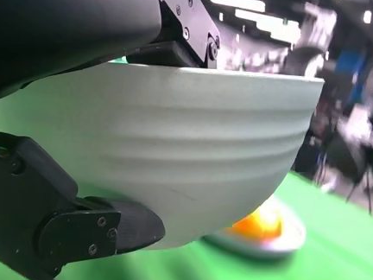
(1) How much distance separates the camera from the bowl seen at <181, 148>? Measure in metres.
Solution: The depth is 0.163 metres.
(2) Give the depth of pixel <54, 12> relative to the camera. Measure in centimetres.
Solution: 8.1 centimetres from the camera.
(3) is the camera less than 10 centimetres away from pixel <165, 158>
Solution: no
